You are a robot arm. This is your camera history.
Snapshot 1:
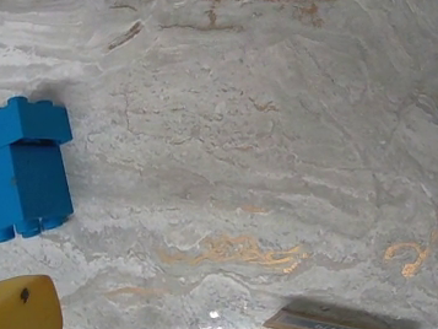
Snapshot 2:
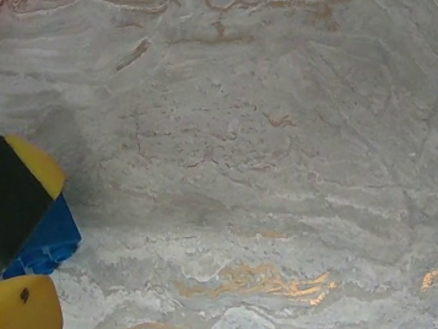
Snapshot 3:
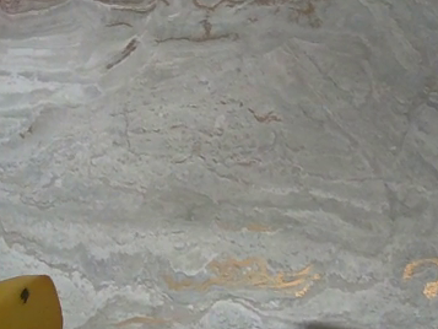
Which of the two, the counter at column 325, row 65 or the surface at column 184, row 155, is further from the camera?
Of the counter at column 325, row 65 and the surface at column 184, row 155, the camera is farther from the surface at column 184, row 155.
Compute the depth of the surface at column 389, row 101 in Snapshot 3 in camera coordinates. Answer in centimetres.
Relative to the camera, the surface at column 389, row 101 in Snapshot 3 sits at a depth of 17.4cm.
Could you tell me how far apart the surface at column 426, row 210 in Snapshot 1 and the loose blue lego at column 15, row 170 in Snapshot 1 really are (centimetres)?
Straight-line distance, the surface at column 426, row 210 in Snapshot 1 to the loose blue lego at column 15, row 170 in Snapshot 1: 19.4cm.
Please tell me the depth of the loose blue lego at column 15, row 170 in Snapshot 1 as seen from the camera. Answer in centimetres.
The loose blue lego at column 15, row 170 in Snapshot 1 sits 25.1cm from the camera.
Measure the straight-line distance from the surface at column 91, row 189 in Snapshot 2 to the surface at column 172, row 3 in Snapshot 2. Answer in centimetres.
Between the surface at column 91, row 189 in Snapshot 2 and the surface at column 172, row 3 in Snapshot 2, the distance is 10.4cm.
